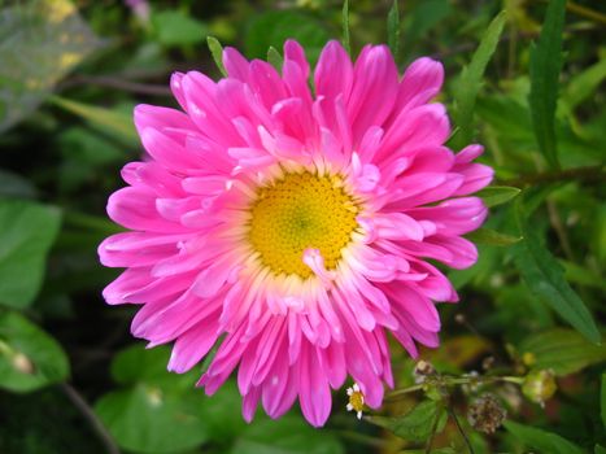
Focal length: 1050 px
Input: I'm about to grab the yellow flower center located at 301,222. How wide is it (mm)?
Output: 24
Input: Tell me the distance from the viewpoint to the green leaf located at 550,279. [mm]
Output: 222
